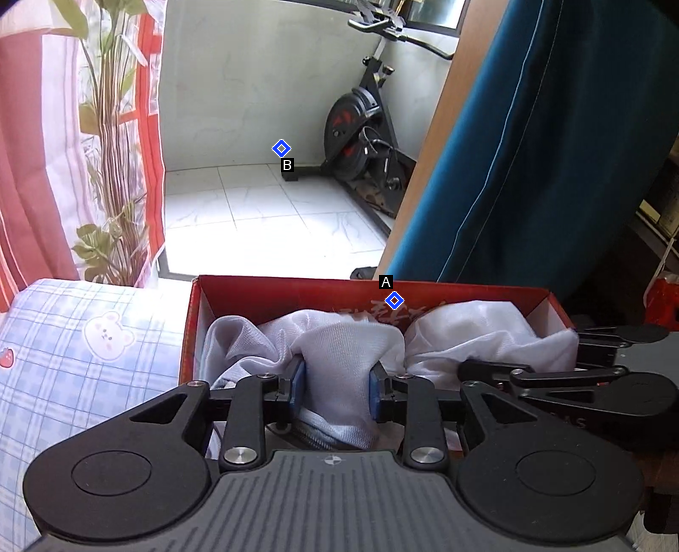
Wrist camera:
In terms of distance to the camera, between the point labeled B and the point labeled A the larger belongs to the point labeled B.
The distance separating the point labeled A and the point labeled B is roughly 1758 millimeters.
